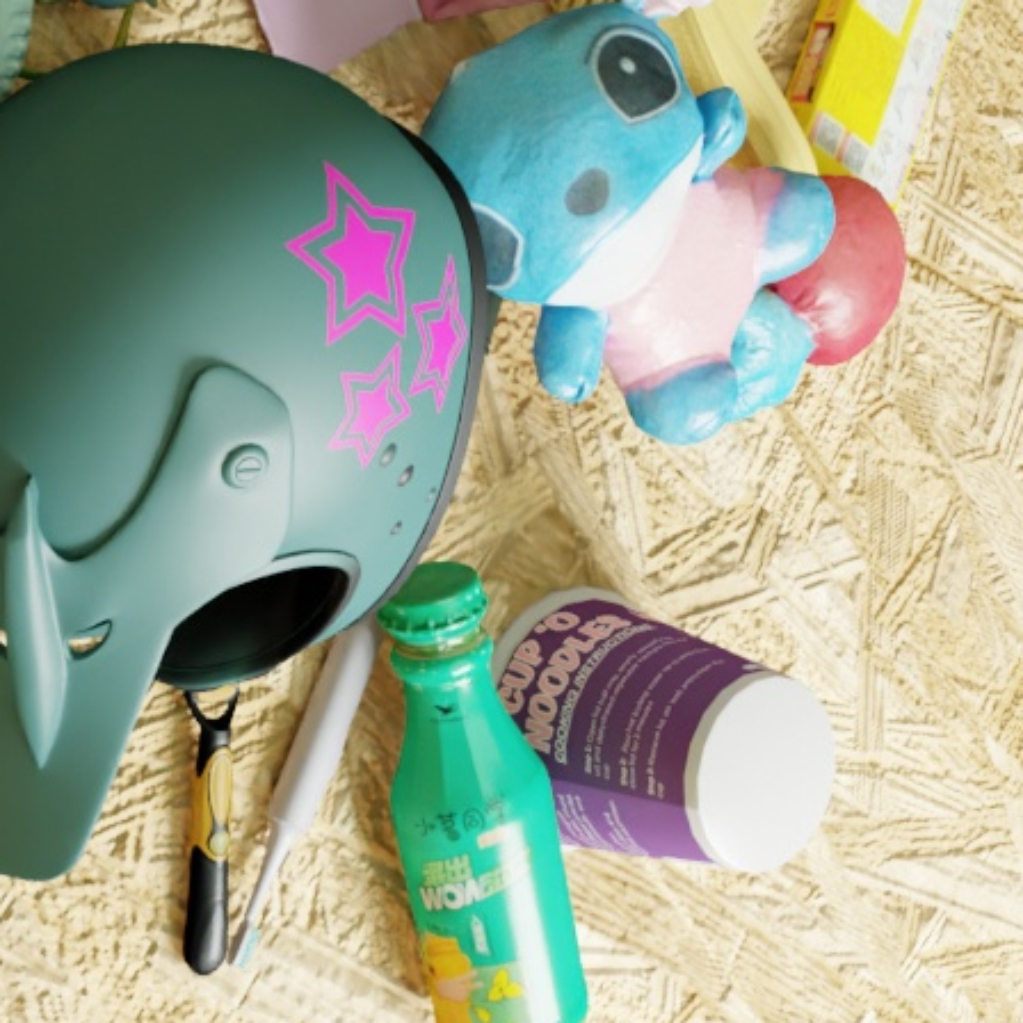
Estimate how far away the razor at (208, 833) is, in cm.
83.8
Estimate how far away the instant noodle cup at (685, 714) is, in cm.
91.2
